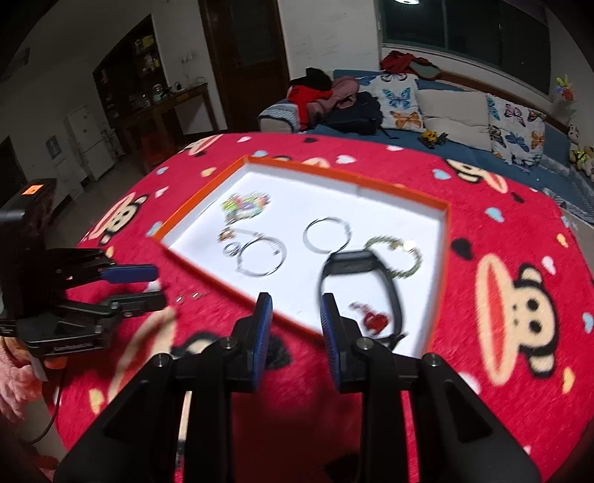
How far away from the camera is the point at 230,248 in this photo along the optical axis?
24.4cm

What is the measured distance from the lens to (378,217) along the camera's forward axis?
9.84 inches

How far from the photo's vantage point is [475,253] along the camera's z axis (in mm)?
199

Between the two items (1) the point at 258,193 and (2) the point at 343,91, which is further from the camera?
(2) the point at 343,91

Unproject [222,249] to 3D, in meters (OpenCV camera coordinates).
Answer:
(-0.084, 0.008, 0.244)

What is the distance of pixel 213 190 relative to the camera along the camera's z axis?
299 mm

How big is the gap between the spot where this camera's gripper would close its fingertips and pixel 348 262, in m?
0.078

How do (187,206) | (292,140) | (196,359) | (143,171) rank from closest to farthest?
1. (196,359)
2. (187,206)
3. (292,140)
4. (143,171)

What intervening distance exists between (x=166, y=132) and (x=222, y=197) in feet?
6.741

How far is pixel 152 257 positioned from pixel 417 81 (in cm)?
178.9

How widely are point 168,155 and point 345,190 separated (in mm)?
2306

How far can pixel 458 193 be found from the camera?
268 mm

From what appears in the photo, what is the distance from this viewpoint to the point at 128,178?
235.8 centimetres

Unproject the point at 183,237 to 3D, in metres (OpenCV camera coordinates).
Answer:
(-0.146, -0.007, 0.266)

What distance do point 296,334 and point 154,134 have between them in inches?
109.55

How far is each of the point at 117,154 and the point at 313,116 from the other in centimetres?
417.4

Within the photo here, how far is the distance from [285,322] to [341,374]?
0.101 m

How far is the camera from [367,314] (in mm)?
175

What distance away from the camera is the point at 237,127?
2.351m

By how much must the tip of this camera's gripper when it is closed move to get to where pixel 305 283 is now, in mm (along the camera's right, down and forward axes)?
(5, 1, 75)

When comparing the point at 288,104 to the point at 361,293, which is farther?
the point at 288,104

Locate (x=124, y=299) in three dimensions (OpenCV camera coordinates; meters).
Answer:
(-0.135, 0.045, 0.136)

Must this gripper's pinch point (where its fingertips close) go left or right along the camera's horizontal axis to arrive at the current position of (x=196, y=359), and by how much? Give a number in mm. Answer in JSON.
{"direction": "left", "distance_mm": 40}

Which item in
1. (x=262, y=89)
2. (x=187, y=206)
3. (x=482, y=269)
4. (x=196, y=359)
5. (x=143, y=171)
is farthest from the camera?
(x=143, y=171)

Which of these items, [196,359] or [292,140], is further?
[292,140]

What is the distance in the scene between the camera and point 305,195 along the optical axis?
29.1 centimetres

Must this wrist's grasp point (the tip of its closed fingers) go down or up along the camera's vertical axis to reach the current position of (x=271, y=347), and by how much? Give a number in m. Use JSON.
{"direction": "down", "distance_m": 0.049}
